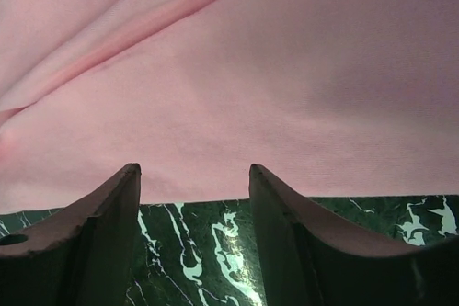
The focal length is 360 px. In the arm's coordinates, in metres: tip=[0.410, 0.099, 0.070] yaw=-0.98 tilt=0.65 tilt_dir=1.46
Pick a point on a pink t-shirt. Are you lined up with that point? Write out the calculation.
Pink t-shirt: at (223, 66)
Spot straight below the gripper: (249, 118)
Gap right in the picture ~ -0.014 m
Gap up in the picture ~ 0.027 m
Picture right, in the arm's axes = (cos(yaw), sin(yaw)) = (cos(-0.98), sin(-0.98)) = (0.557, -0.830)
Picture up, in the arm's axes = (-sin(yaw), cos(yaw)) = (0.830, 0.557)
Move = gap right * picture right + gap up * picture up = -0.014 * (0.557, -0.830) + 0.027 * (0.830, 0.557) = (0.015, 0.027) m
Goal = tip + move = (0.410, 0.099) + (0.015, 0.027) = (0.425, 0.126) m
Distance to move = sqrt(0.015**2 + 0.027**2) = 0.031 m
Lined up (within 0.02 m)? 0.031 >= 0.02, so no
